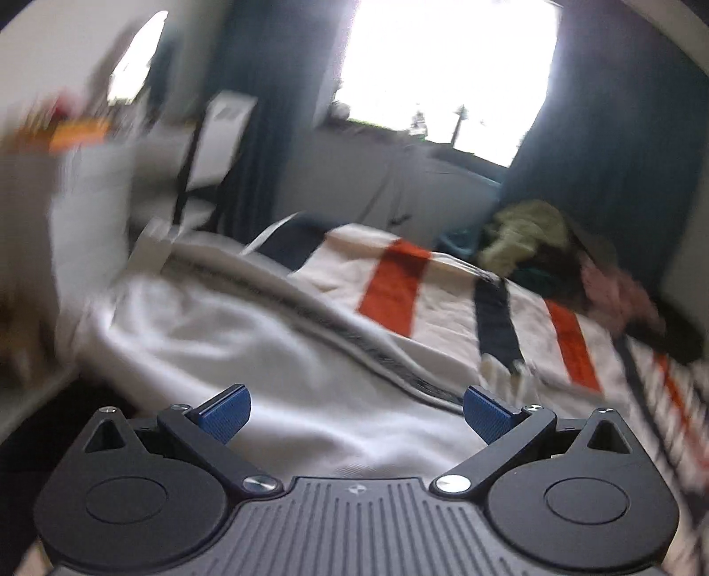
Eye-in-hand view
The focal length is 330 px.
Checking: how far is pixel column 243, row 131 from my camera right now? Looks like 1.25m.
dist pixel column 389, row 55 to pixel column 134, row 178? Around 1.54m, point to point.
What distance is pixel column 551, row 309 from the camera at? Around 0.72m.
